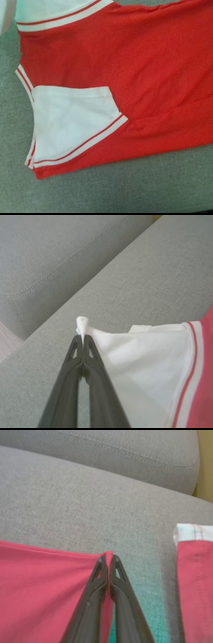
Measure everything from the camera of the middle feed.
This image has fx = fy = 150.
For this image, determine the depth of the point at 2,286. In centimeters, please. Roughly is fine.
28 centimeters
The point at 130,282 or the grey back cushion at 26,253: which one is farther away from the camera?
The grey back cushion at 26,253
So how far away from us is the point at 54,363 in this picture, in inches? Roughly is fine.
7 inches
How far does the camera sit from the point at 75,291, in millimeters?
350 millimeters
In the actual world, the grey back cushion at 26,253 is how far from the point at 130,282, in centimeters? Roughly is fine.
24 centimeters
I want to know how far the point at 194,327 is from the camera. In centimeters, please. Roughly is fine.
17 centimeters
